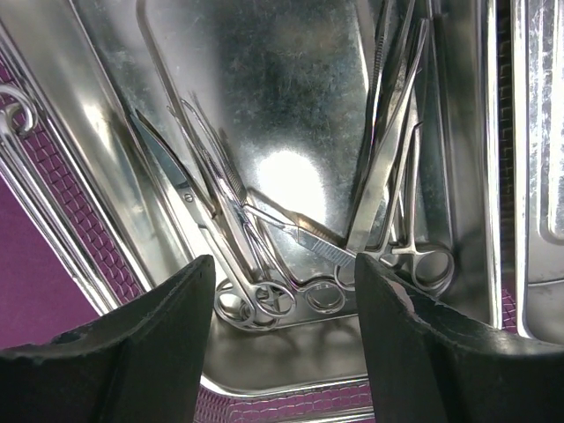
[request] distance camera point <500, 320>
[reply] About 176 mm.
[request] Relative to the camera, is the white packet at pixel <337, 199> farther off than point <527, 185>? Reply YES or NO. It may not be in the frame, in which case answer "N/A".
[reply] N/A
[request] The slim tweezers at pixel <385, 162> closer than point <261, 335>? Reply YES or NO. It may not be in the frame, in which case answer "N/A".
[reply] YES
